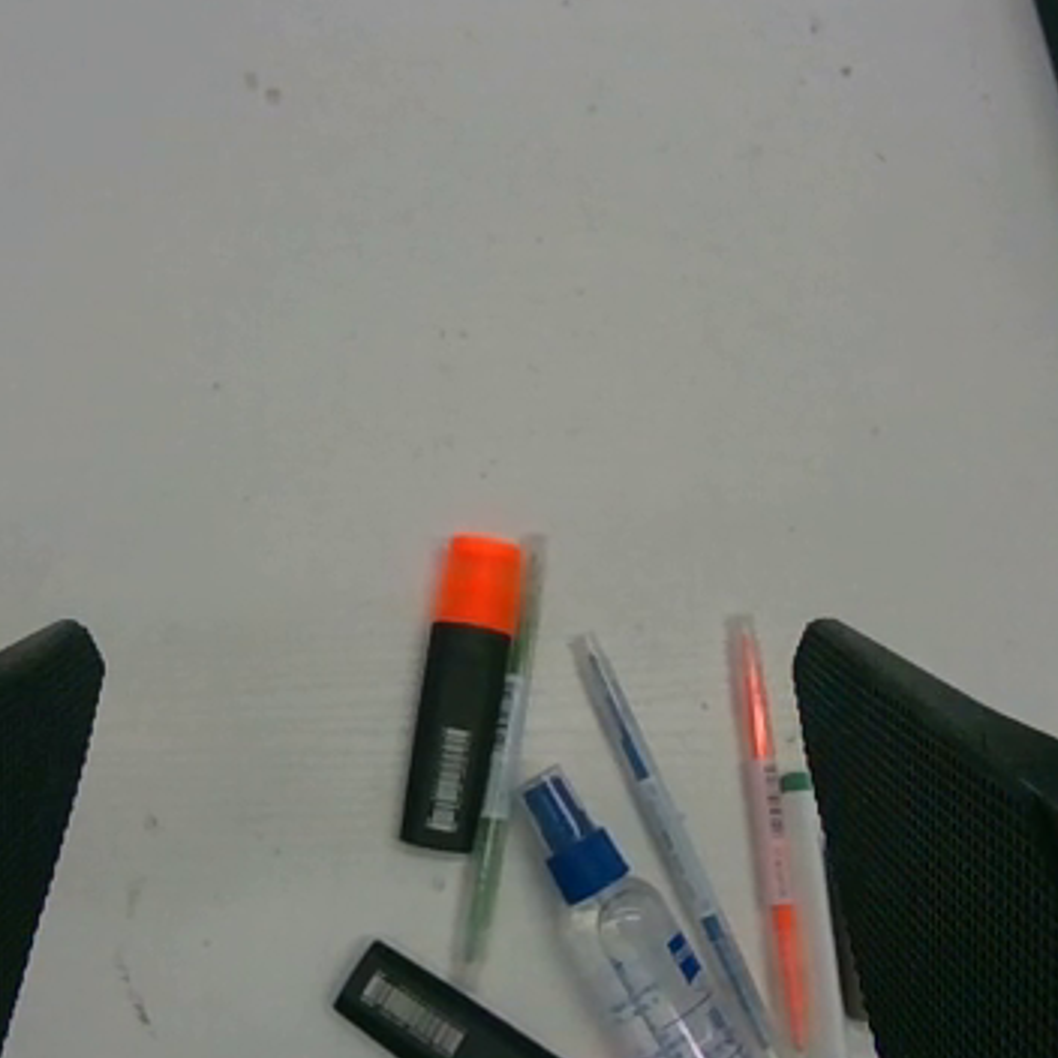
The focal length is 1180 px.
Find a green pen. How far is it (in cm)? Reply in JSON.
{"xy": [494, 819], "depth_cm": 37.6}
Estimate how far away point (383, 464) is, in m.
0.418
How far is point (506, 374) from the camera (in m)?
0.440
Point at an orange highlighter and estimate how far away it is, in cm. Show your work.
Location: (749, 674)
Edges: (741, 616), (798, 1048)
Size in pixels = √((798 − 741)² + (1048 − 616)²) = 436 px
Real size ≈ 14.2 cm
Depth = focal length × real size / size in pixels = 1180 × 14.2 / 436 = 38.4 cm
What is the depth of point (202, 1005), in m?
0.346
